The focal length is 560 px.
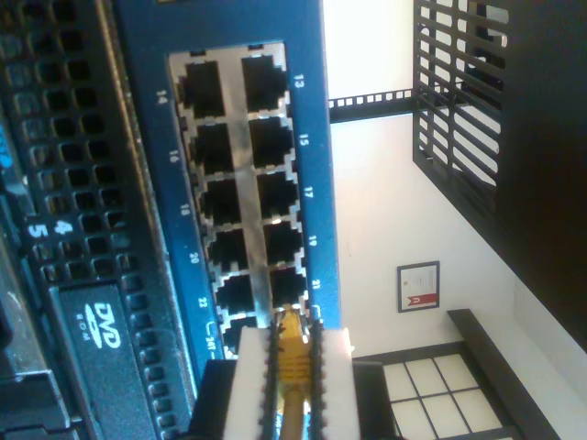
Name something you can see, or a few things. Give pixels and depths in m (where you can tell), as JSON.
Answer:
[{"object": "black perforated server panel", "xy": [65, 201], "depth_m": 0.121}, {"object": "long thin yellow network cable", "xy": [293, 360]}, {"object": "blue metal network switch", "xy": [147, 127], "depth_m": 0.126}]

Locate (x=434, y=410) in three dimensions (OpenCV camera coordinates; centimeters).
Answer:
(87.7, 126.0, 368.5)

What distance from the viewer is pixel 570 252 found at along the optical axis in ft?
1.05

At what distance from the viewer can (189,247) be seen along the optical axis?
0.466ft

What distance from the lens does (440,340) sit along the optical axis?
4.18 m

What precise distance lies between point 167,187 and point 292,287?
0.04m

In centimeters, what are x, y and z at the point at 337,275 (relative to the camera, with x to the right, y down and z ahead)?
(1.0, 1.6, 15.3)

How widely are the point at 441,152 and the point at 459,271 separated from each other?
3633 millimetres

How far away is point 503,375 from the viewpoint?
12.279ft

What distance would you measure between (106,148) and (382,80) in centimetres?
318.8

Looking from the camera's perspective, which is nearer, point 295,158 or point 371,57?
point 295,158

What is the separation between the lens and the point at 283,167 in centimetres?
13.7

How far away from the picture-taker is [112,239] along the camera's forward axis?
127 millimetres

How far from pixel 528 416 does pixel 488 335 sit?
674mm

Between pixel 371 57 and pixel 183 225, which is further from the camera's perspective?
pixel 371 57

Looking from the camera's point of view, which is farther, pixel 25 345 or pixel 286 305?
pixel 286 305

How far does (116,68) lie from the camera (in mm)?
112

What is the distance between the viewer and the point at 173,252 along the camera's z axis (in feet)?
0.47
